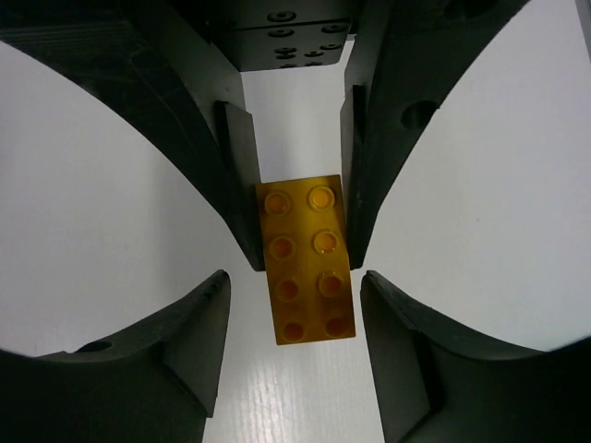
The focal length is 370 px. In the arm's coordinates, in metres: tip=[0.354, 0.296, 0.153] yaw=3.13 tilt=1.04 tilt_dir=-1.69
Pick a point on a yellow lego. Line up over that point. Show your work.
Yellow lego: pixel (302, 212)
Going straight down, the gripper lands at: (293, 278)
Offset right in the image ≈ -0.002 m
Offset up in the image ≈ 0.019 m
Image right, in the arm's axes = (cos(yaw), sin(yaw)) = (cos(3.13), sin(3.13)) = (-1.000, 0.012)
Image up, in the arm's axes = (-sin(yaw), cos(yaw)) = (-0.012, -1.000)
Move = offset right × image right + offset up × image up = -0.002 × (-1.000, 0.012) + 0.019 × (-0.012, -1.000) = (0.002, -0.019) m
Target = tip + move = (0.354, 0.296) + (0.002, -0.019) = (0.356, 0.277) m
Distance to move = √(0.002² + (-0.019)²) = 0.019 m
Already lined up (within 0.02 m)? 0.019 < 0.02, so yes
